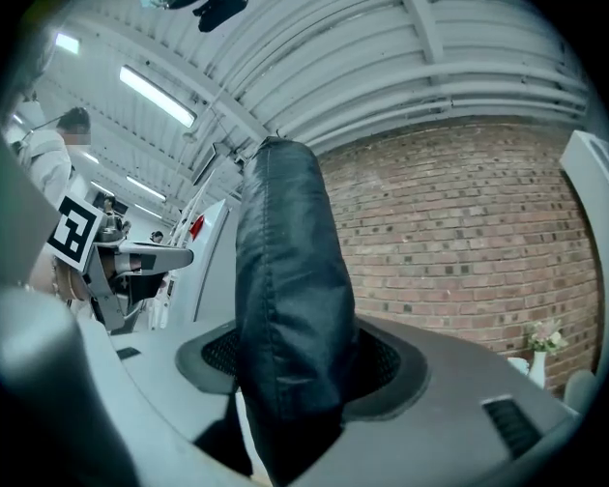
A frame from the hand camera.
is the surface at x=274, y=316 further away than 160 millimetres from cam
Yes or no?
No.
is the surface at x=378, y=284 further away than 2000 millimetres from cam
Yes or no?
No.
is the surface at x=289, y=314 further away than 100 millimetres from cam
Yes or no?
No.
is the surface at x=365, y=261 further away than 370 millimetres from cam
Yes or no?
Yes.
